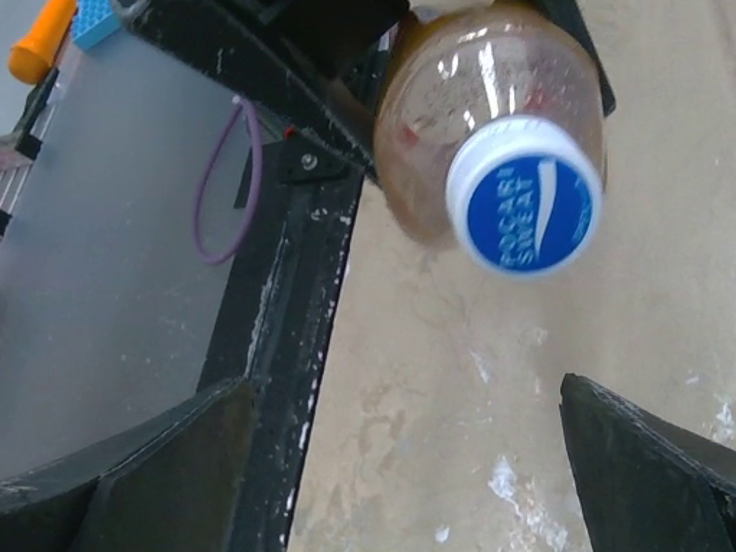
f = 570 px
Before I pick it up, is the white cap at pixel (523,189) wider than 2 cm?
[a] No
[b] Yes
b
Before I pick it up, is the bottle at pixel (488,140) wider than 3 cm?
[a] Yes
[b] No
a
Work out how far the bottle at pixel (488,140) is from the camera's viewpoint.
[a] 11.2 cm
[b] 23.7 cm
a
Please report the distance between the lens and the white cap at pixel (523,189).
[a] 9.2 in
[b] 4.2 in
b
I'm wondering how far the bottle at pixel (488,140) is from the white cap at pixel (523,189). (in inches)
0.6 in
